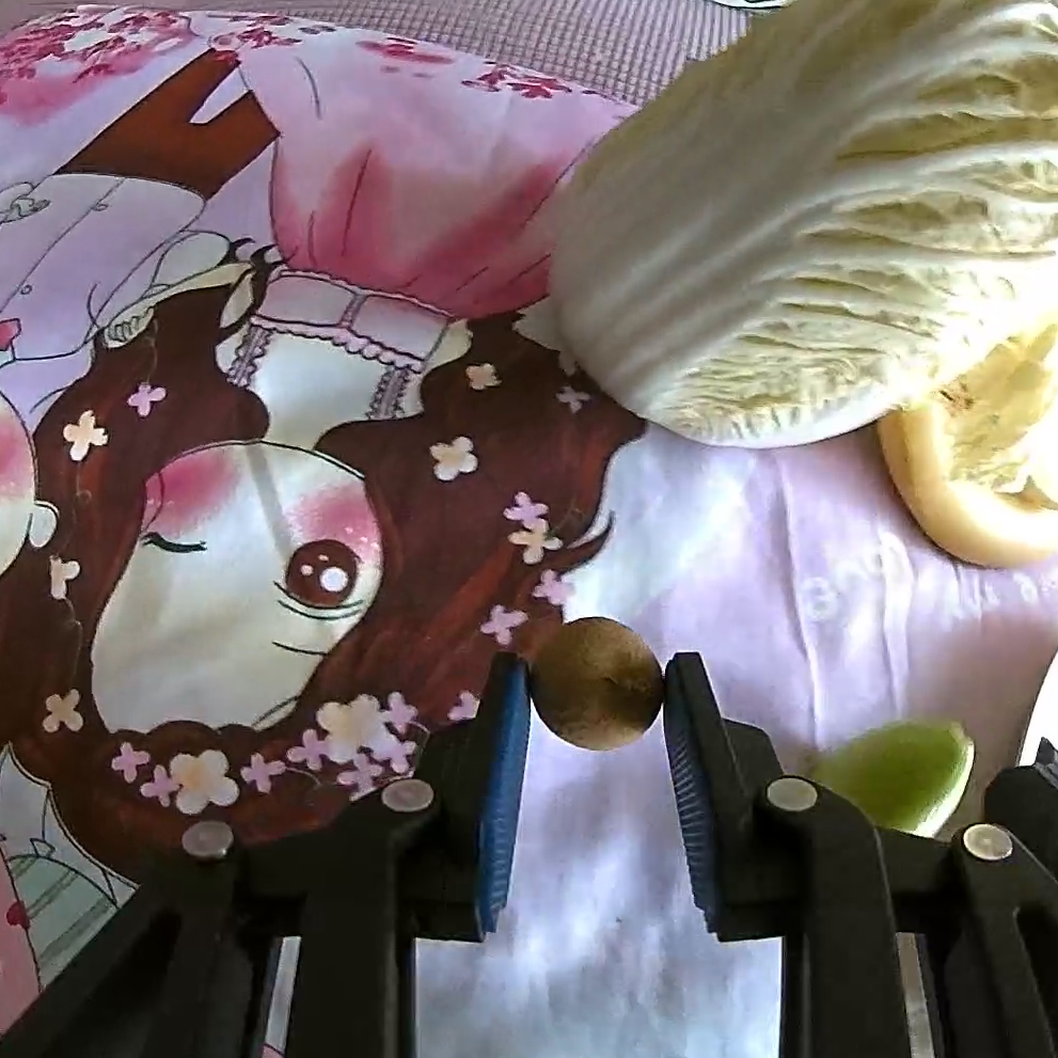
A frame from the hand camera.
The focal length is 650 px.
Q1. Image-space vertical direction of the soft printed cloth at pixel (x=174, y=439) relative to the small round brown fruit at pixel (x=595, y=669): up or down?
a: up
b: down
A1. a

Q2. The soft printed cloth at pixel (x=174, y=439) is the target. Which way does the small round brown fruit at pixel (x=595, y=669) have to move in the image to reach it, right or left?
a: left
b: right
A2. a

